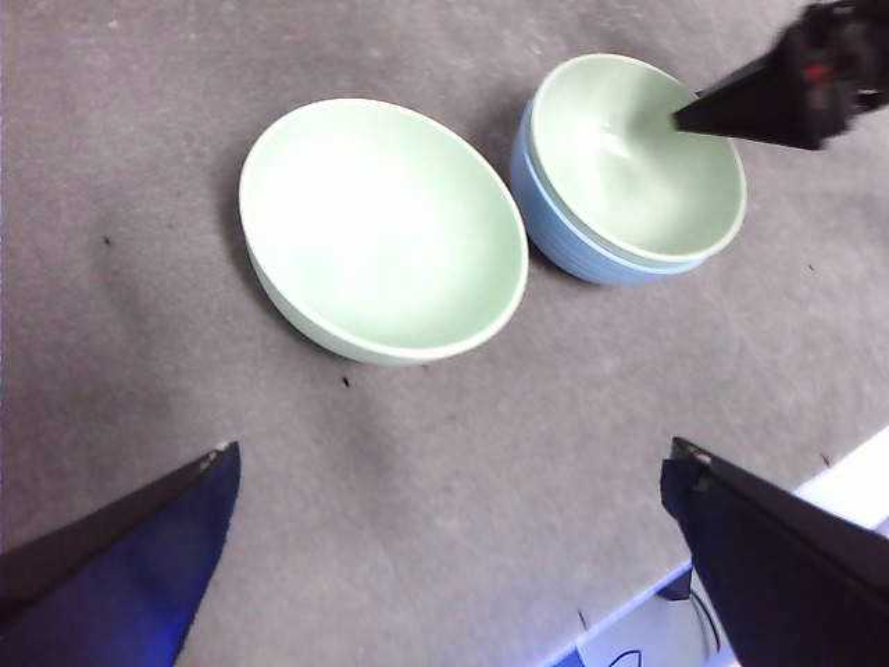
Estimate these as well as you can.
How much farther forward along the tool axis is the white floor strip at (848, 492) than the fingertips?

10.6 in.

In the wrist cam, what up/down offset separates the end effector's pointing axis from the white floor strip at (848, 492)?

Down by 7.3 in.

How far laterally do the gripper fingers have to travel to be aligned with the white floor strip at (848, 492)?

Right by 10.7 in.

